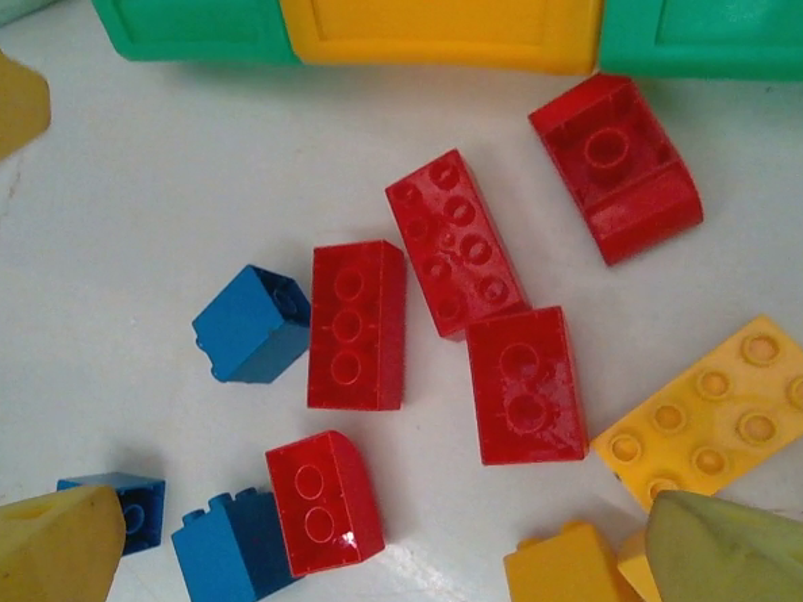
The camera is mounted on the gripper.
If the rounded red brick seen at (x=327, y=502) and the yellow brick seen at (x=569, y=589) were accidentally swapped, on which side of the rounded red brick seen at (x=327, y=502) would the yellow brick seen at (x=569, y=589) then be, left or right?
left
If the yellow brick seen at (x=569, y=589) gets towed away from the middle of the image, which side goes last, right or left?
left
